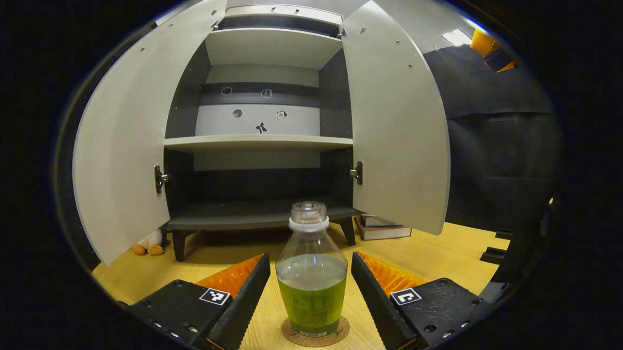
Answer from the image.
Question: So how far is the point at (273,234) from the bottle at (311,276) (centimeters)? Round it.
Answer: 50 centimetres

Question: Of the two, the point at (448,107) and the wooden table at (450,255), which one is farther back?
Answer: The point at (448,107)

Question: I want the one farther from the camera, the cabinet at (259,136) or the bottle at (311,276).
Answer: The cabinet

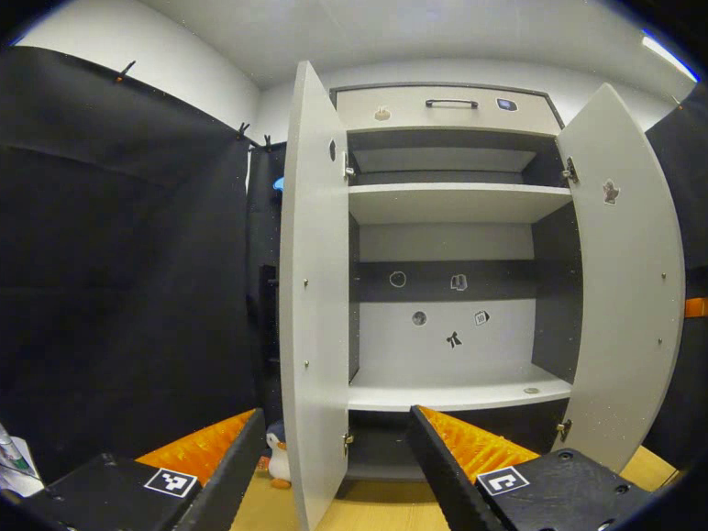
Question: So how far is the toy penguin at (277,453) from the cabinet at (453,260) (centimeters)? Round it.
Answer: 74 centimetres

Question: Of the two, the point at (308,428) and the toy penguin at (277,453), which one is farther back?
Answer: The toy penguin at (277,453)

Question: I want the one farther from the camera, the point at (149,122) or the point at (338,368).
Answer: The point at (149,122)

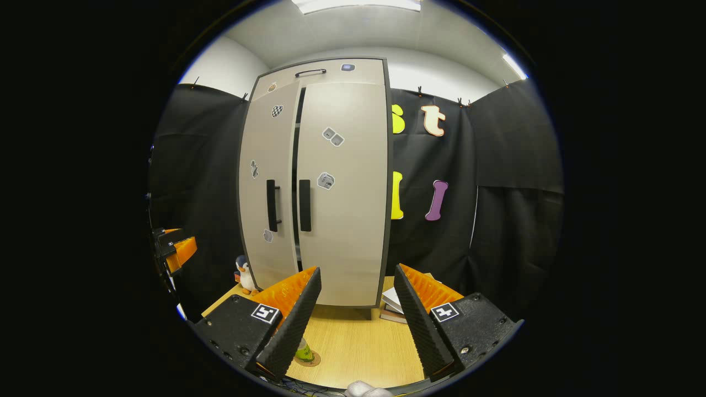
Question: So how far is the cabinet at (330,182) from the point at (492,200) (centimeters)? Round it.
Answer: 99 centimetres

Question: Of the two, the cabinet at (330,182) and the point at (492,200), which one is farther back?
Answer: The point at (492,200)

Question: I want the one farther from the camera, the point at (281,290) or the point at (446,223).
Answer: The point at (446,223)

